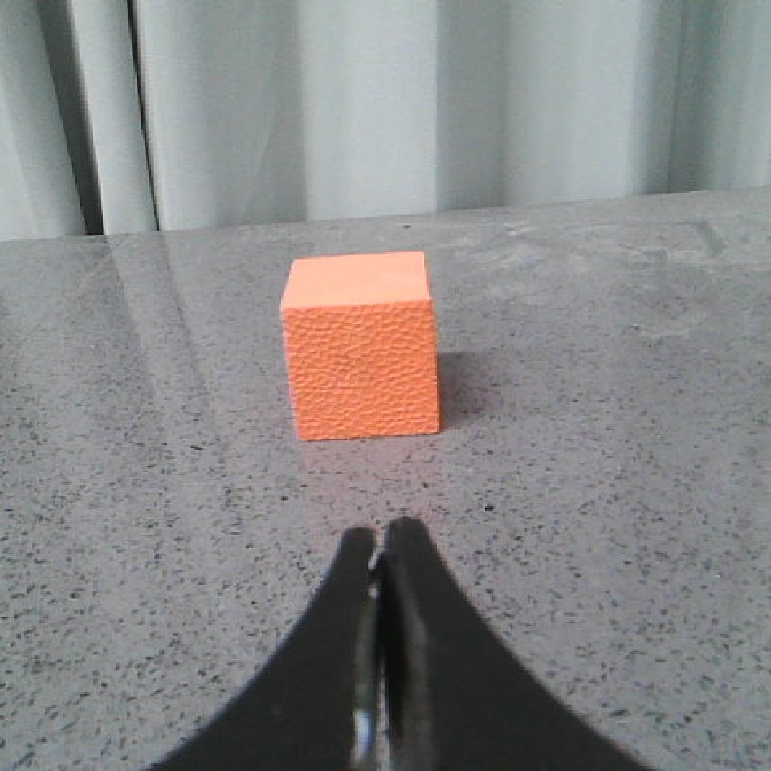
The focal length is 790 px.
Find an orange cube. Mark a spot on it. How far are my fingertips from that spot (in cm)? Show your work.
Where the fingertips would meet: at (400, 583), depth ≈ 11.7 cm
Orange cube: at (358, 317), depth ≈ 30.3 cm
Forward = object depth − fingertip depth = 30.3 − 11.7 = 18.6 cm
Right of the fingertips ≈ -1.1 cm
Down from the fingertips ≈ -5.1 cm
Total distance = √(forward² + right² + down²) = √(18.6² + (-1.1)² + (-5.1)²) = 19.3 cm
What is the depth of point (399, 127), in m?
0.626
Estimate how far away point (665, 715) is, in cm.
19.5
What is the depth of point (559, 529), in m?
0.263
